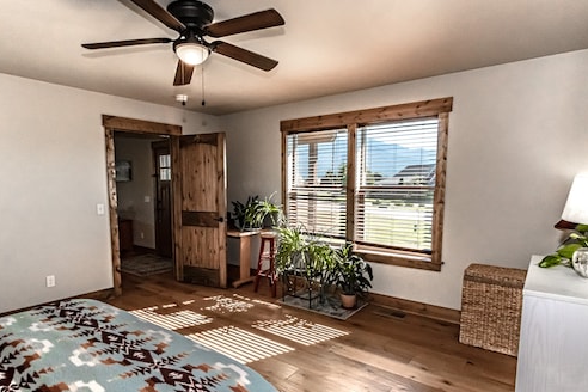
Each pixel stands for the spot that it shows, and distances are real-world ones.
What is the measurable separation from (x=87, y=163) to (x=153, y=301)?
1844mm

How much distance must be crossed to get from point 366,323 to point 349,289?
49 cm

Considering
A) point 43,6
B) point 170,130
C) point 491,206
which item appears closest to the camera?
point 43,6

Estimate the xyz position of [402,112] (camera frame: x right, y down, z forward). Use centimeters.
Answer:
(116, -89, 379)

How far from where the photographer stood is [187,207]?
15.7 ft

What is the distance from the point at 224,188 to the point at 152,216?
284cm

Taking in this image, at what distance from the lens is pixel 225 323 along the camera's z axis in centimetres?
337

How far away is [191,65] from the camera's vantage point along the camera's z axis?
7.49 feet

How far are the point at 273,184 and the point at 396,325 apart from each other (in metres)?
2.51

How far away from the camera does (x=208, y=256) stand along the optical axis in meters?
4.60

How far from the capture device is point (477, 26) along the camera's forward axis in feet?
8.20

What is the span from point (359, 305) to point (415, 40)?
8.98ft

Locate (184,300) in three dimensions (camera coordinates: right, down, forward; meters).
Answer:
(-1.36, 1.30, 4.04)

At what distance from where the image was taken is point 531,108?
10.4ft

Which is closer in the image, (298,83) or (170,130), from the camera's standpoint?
(298,83)

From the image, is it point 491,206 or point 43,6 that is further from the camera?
point 491,206

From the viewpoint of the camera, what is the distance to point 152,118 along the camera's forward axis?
4614 millimetres

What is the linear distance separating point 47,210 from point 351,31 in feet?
11.9

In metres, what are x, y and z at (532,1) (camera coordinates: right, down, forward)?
(1.41, -1.15, 2.16)

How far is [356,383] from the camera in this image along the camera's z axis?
93.7 inches

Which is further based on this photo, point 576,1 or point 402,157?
point 402,157

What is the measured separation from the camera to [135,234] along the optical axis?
688 cm

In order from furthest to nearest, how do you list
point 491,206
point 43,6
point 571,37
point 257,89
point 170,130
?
point 170,130 → point 257,89 → point 491,206 → point 571,37 → point 43,6
